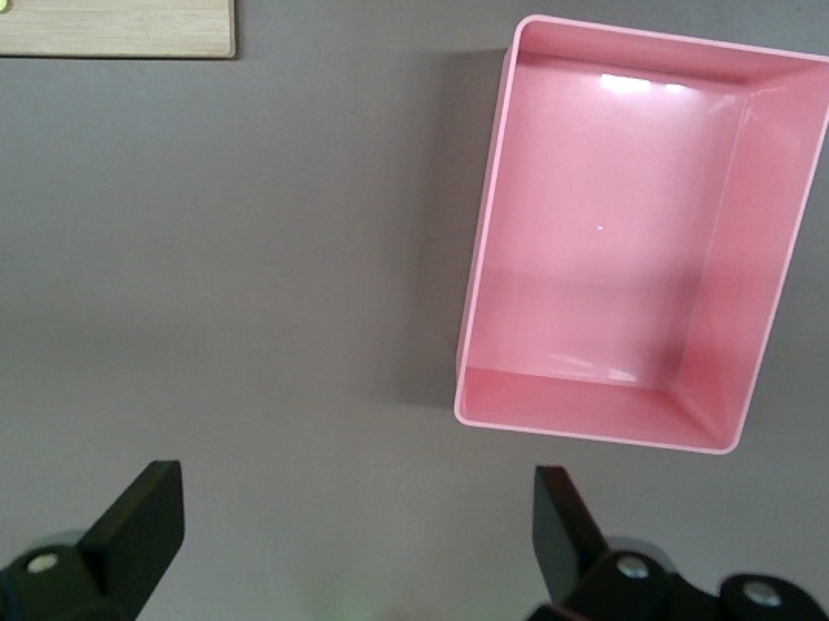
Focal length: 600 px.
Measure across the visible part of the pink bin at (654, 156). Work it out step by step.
True size ≈ 32.0 cm
Edges: (614, 439), (677, 36)
Size in the image = √((677 − 614)² + (439 − 36)²) = 408 px
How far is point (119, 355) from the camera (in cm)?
58.8
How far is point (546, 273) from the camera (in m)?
0.566
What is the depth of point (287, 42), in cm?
52.1
